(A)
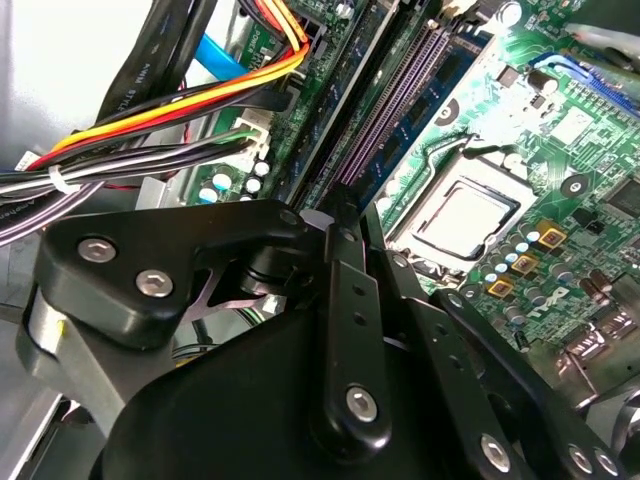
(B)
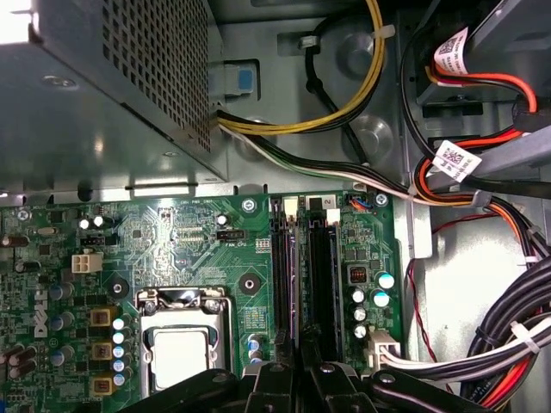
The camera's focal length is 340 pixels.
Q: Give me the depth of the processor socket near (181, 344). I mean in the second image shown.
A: Somewhere near 18.2 cm.
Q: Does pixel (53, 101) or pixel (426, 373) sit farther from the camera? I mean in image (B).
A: That would be pixel (426, 373).
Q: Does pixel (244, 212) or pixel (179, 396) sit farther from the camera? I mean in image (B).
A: It's pixel (244, 212).
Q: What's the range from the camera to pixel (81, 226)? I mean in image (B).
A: The depth is 18.7 cm.
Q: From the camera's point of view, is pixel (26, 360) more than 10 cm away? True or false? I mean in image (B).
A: True.
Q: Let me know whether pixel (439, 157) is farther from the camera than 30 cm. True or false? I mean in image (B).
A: False.
